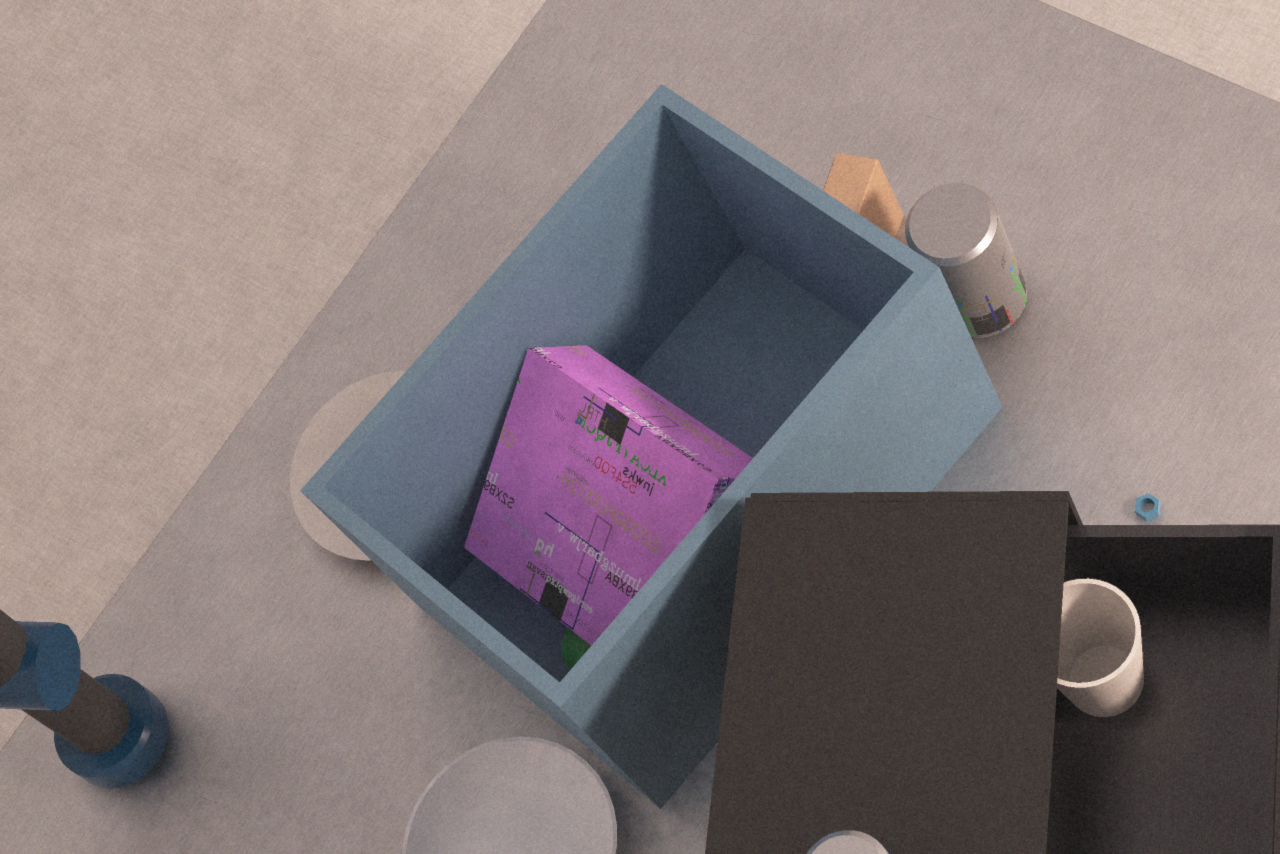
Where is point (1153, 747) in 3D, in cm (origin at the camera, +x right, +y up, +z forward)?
(32.3, -20.2, 179.8)

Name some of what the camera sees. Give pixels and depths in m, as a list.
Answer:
- nut (1143,501): 1.996 m
- can (969,255): 1.987 m

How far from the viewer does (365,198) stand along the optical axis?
10.397 ft

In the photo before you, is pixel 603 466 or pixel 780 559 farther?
pixel 603 466

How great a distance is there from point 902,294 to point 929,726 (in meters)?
0.305

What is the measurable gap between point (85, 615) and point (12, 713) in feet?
0.419

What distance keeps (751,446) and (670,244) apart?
160 millimetres

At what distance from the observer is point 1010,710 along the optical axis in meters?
1.718

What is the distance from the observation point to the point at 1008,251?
2.029 metres

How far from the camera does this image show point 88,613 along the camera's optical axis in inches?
120.16

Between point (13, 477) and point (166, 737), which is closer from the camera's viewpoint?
point (166, 737)

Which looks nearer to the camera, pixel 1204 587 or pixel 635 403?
pixel 1204 587

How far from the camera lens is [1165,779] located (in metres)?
1.787

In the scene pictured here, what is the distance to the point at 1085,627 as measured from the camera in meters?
1.810

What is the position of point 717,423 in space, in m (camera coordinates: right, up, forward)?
(0.058, 0.003, 2.126)

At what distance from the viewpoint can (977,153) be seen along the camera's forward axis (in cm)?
215.9

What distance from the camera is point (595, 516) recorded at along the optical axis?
1999mm

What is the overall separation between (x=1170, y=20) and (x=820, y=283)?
1002 mm
